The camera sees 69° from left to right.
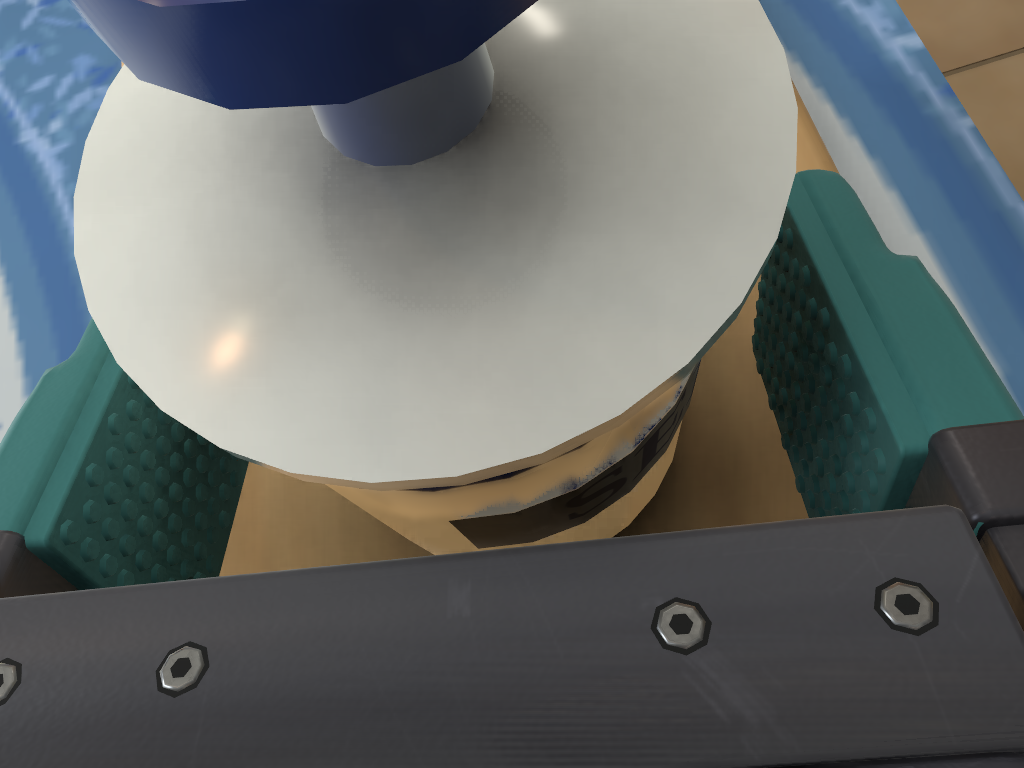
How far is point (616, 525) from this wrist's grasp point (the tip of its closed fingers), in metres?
0.048

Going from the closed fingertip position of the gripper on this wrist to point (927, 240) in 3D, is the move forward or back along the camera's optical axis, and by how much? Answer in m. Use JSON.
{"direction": "forward", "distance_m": 0.054}

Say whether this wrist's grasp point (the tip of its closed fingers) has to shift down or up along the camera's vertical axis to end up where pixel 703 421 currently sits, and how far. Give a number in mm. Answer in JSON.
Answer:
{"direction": "down", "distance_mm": 21}

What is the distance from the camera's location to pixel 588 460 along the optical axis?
90 mm

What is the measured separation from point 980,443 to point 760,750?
0.040 m

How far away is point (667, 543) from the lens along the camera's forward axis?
2.61 inches

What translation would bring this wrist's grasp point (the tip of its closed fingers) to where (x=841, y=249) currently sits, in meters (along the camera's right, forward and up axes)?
(0.048, -0.033, 0.004)

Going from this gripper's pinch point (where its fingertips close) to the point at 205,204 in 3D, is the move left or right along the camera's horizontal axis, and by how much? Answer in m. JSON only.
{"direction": "left", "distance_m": 0.025}

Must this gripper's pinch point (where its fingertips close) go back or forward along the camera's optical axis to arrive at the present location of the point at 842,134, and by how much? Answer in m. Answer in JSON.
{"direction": "forward", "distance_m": 0.068}

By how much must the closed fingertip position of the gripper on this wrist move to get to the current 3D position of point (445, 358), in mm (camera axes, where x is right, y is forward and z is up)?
(-1, -65, -11)

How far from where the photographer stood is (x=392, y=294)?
6.7 cm

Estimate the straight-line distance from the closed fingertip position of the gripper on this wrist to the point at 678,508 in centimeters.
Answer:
5.9

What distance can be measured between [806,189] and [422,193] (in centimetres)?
6.5

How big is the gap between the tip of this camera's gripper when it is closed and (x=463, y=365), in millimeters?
66

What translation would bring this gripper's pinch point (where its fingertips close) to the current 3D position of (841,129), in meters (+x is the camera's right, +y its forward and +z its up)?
(0.093, 0.069, 0.055)

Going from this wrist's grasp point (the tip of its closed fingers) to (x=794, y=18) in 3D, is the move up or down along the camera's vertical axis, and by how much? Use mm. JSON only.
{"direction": "up", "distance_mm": 92}

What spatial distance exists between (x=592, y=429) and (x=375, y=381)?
0.064ft

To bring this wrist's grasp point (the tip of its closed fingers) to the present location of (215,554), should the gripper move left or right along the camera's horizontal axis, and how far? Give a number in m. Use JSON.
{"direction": "left", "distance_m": 0.044}

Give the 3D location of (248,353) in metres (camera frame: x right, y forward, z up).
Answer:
(-0.024, 0.069, 0.003)

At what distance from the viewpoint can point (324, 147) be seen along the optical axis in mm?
72
